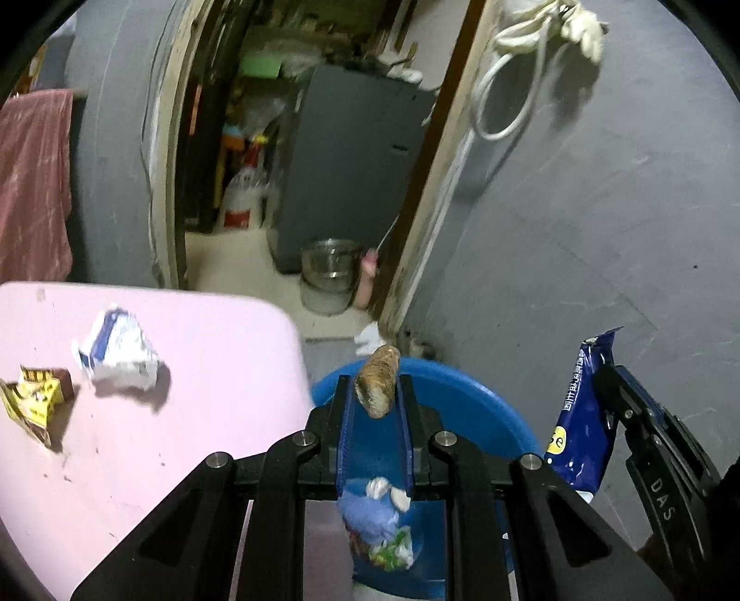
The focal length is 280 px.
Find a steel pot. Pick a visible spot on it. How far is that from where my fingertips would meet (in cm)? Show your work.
Where the fingertips would meet: pixel (371, 385), depth: about 13.1 cm
Steel pot: pixel (331, 263), depth: about 92.5 cm
Forward = object depth - fingertip depth = 92.5 - 13.1 = 79.4 cm
Right of the fingertips: about -13.3 cm
Down from the fingertips: about -19.2 cm
Straight-line distance = sqrt(forward^2 + right^2 + down^2) = sqrt(79.4^2 + (-13.3)^2 + (-19.2)^2) = 82.8 cm
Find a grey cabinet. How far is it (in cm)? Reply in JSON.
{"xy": [351, 162], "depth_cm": 92.8}
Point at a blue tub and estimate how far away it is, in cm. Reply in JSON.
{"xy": [467, 397], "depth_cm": 32.5}
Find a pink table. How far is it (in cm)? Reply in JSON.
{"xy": [208, 370], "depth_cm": 16.5}
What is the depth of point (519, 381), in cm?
61.2
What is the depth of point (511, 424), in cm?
28.7
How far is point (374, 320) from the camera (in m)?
1.044
